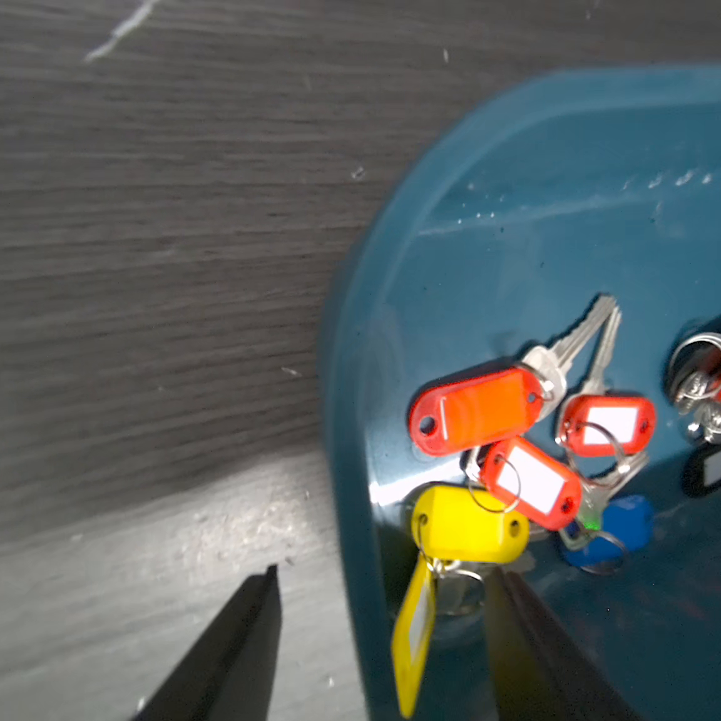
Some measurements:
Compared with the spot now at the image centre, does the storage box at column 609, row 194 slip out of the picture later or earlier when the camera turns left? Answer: Earlier.
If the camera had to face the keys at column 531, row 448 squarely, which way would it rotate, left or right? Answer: Right.
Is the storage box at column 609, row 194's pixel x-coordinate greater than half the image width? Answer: Yes.
